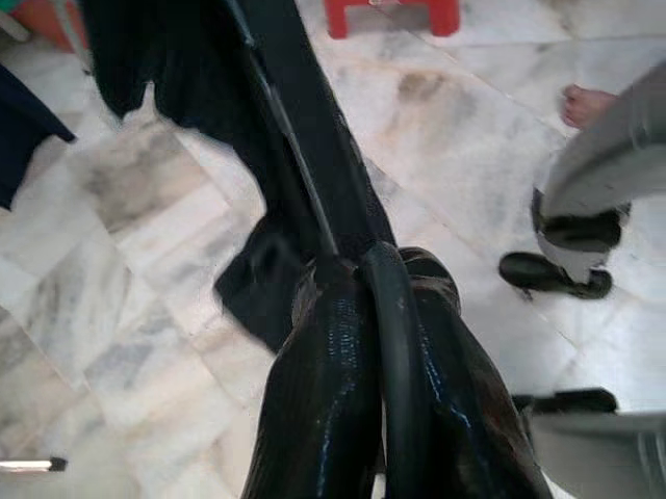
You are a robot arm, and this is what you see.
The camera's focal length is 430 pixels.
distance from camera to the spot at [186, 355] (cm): 95.2
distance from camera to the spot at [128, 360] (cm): 98.7
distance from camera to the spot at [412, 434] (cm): 5.8
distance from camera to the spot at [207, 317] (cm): 96.5
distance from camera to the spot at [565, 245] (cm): 48.8
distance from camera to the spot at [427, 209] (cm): 90.4
